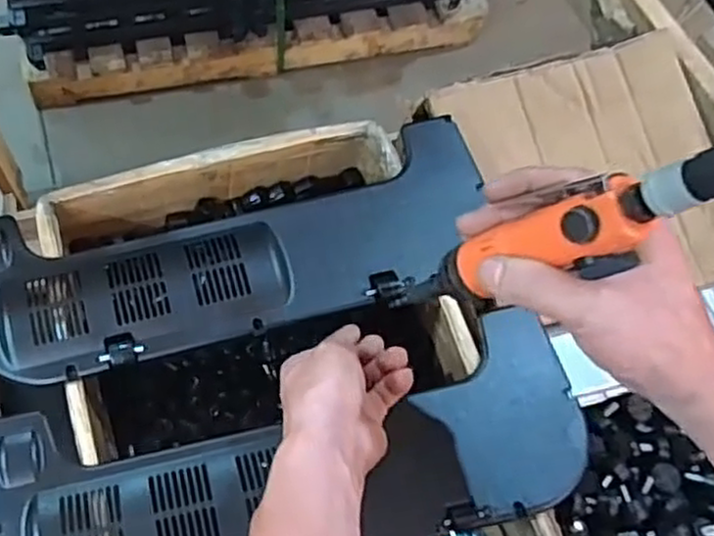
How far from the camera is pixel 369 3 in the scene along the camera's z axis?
1.786 m

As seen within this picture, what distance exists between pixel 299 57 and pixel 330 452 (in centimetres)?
134.9

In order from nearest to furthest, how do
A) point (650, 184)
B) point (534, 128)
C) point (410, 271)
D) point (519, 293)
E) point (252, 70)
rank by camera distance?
point (650, 184) → point (519, 293) → point (410, 271) → point (534, 128) → point (252, 70)

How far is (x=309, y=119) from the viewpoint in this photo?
1724mm

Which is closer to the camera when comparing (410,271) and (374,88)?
(410,271)

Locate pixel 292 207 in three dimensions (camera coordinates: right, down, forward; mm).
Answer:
(-64, -56, 657)

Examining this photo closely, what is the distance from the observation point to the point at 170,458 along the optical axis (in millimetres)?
565

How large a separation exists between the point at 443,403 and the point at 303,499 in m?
0.197

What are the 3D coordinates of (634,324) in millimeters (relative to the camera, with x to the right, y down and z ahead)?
(140, 30, 413)

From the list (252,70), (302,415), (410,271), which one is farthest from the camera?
(252,70)

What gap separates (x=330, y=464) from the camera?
46.6 centimetres

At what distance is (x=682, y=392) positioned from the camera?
42.2 cm

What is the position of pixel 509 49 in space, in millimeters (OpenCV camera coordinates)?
(351, -534, 1845)

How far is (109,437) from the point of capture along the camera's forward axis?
68.0 centimetres

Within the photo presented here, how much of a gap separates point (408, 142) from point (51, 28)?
1.081 metres

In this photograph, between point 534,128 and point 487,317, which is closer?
point 487,317

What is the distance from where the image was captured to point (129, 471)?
1.790 feet

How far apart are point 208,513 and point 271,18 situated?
1237 mm

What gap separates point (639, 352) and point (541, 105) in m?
0.432

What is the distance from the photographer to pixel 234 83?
5.463 feet

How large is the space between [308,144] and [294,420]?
307mm

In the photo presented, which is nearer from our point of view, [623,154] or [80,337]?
[80,337]

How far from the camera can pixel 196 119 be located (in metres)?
1.685
